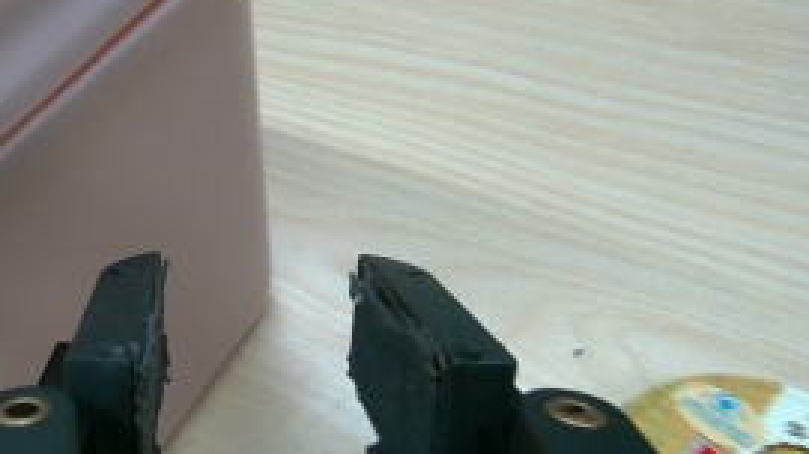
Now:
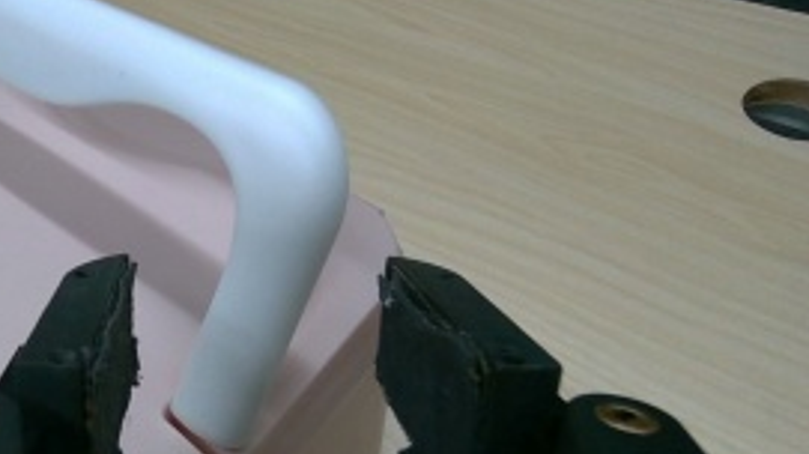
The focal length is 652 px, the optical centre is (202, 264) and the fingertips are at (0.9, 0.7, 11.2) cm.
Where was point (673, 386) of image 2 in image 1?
[604, 180]
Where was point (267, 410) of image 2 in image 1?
out of view
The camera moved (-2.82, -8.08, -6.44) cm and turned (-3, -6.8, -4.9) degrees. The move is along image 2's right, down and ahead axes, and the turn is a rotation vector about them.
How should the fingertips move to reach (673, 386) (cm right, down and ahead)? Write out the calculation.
Same point in image 1: (604, 180)
Lens distortion: small
With the camera's turn undone = (604, 180) rotated by (3, 6.8, 4.9) degrees = (731, 178)
Disparity in y = 178 - 386 = -208 px
Pixels from centre = 178 - 264 = -86 px
Depth = (focal length * move down - pixels from centre * move ahead) / disparity = (652 * (-8.08) - (-86) * (-6.44)) / (-208) = (-5268.16 - 553.84) / (-208) = -5822 / (-208) = 28.0 cm
Right of the camera ~ 20.5 cm
Down from the camera ~ 5.3 cm
Offset = (right, down, depth) - fingertips = (20.5, 5.3, 28.0) - (0.9, 0.7, 11.2) = (19.6, 4.6, 16.8) cm
Between the fingers? no
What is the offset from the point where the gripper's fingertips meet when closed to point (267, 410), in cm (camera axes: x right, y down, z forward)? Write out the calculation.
Same point in image 1: out of view, so can't triangulate
Depth ~ 15.0 cm
Right of the camera = (x - centre x) * depth / focal length = (267 - 202) * 15.0 / 652 = 1.5 cm
Down from the camera = (y - centre y) * depth / focal length = (410 - 264) * 15.0 / 652 = 3.4 cm
Offset = (right, down, depth) - fingertips = (1.5, 3.4, 15.0) - (0.9, 0.7, 11.2) = (0.6, 2.7, 3.8) cm
Between the fingers? no
